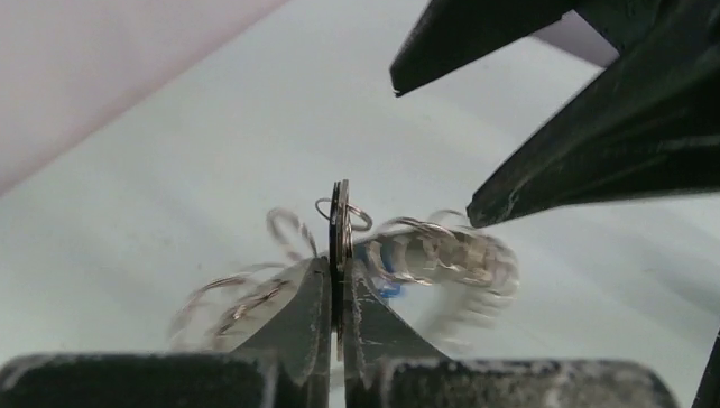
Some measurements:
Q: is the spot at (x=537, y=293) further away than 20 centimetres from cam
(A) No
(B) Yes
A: (B) Yes
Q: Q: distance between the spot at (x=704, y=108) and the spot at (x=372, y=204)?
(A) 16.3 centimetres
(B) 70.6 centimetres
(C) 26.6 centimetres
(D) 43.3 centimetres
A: (D) 43.3 centimetres
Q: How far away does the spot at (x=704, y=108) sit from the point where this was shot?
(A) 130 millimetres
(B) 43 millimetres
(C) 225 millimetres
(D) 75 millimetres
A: (A) 130 millimetres
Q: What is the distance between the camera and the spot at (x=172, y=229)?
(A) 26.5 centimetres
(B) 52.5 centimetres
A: (B) 52.5 centimetres
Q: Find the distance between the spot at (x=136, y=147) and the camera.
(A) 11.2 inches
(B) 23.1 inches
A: (B) 23.1 inches
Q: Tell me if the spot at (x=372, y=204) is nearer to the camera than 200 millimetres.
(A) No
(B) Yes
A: (A) No
